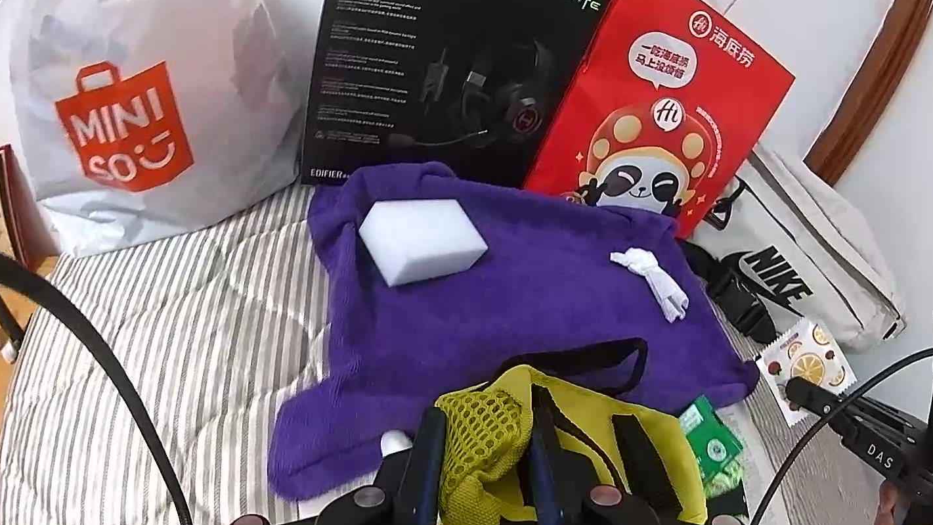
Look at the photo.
Of the two, the purple towel and the white plastic bag seen at x=179, y=99, which one is farther back?
purple towel
Tell me the width of the white foam block in the real world. Use cm. Just the number.
5.7
The red panda-print paper bag seen at x=672, y=99 or the black headset box, which one's closer?
black headset box
